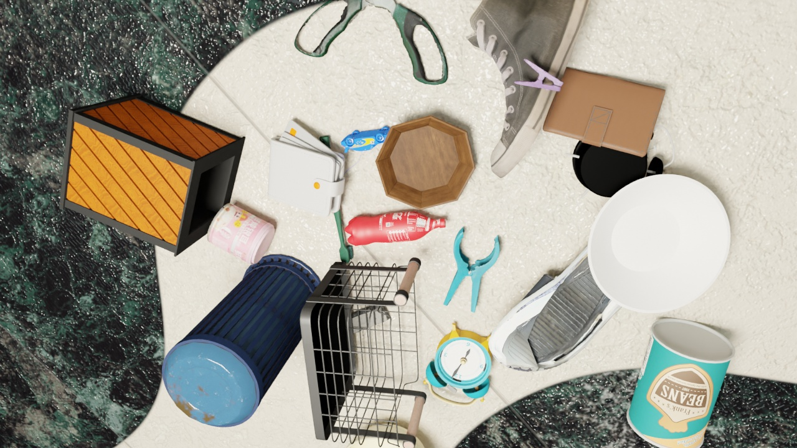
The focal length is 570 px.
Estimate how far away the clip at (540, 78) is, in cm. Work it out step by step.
Edge pixels: (514, 82), (563, 83)
True size ≈ 5.3 cm
Size in pixels = √((563 − 514)² + (83 − 82)²) = 49 px
Distance from the camera = focal length × true size ÷ size in pixels = 570 × 5.3 ÷ 49 = 61.7 cm
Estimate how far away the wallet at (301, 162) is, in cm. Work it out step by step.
Edge pixels: (294, 120), (294, 207)
True size ≈ 12.1 cm
Size in pixels = 207 − 120 = 87 px
Distance from the camera = focal length × true size ÷ size in pixels = 570 × 12.1 ÷ 87 = 79.3 cm
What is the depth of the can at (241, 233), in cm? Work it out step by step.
Edge pixels: (213, 218), (268, 248)
True size ≈ 9.3 cm
Size in pixels = √((268 − 213)² + (248 − 218)²) = 63 px
Distance from the camera = focal length × true size ÷ size in pixels = 570 × 9.3 ÷ 63 = 84.1 cm
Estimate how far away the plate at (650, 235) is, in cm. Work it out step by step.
Edge pixels: (587, 242), (731, 241)
True size ≈ 17.8 cm
Size in pixels = √((731 − 587)² + (242 − 241)²) = 144 px
Distance from the camera = focal length × true size ÷ size in pixels = 570 × 17.8 ÷ 144 = 70.5 cm
